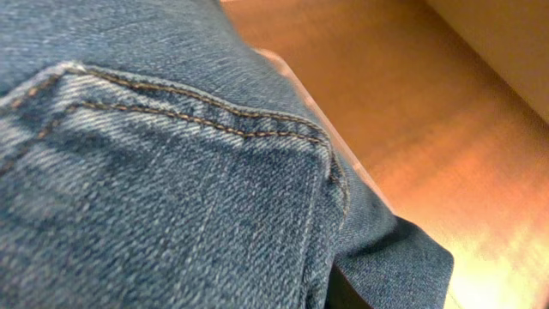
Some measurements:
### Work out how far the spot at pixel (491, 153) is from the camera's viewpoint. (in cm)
Around 55.8 centimetres

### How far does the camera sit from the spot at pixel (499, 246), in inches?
Around 17.8 inches

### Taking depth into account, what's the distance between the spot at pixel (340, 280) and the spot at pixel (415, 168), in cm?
Around 46.7 centimetres

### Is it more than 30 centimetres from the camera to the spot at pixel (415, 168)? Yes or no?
Yes

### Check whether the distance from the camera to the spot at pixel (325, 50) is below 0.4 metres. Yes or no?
No

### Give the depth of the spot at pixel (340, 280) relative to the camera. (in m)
Around 0.066 metres

